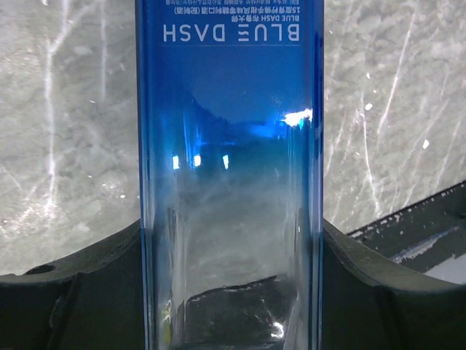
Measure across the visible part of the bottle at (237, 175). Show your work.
Real size ≈ 5.7 cm
Endpoints: (140, 175), (321, 175)
Size in the image = 321 − 140 = 181 px
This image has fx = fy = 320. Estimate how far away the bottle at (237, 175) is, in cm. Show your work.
Distance from the camera = focal length × real size ÷ size in the image = 320 × 5.7 ÷ 181 = 10.1 cm
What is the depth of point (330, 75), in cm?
27.3
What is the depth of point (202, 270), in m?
0.101
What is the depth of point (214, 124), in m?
0.097
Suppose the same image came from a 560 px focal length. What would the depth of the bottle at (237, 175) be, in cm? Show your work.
Distance from the camera = focal length × real size ÷ size in the image = 560 × 5.7 ÷ 181 = 17.6 cm
